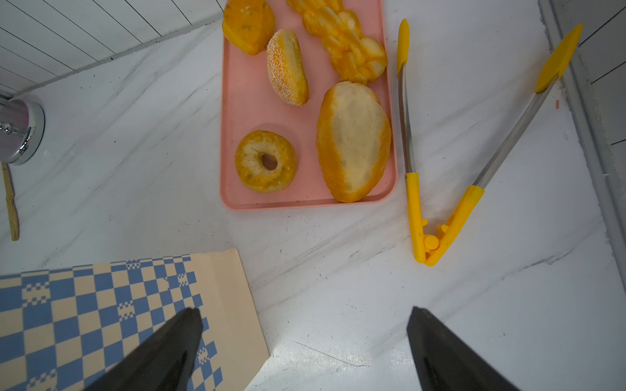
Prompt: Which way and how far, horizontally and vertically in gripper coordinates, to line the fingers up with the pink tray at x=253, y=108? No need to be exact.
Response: Shift 9 cm left and 5 cm up.

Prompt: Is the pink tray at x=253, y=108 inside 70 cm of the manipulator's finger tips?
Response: yes

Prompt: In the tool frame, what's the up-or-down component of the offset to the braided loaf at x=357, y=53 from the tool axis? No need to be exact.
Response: The braided loaf is 12 cm up.

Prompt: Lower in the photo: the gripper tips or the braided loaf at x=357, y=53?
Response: In the photo, the gripper tips appear lower than the braided loaf at x=357, y=53.

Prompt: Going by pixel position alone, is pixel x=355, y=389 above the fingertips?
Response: No.

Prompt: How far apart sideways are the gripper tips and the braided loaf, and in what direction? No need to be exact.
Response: My estimate is 7 cm right.

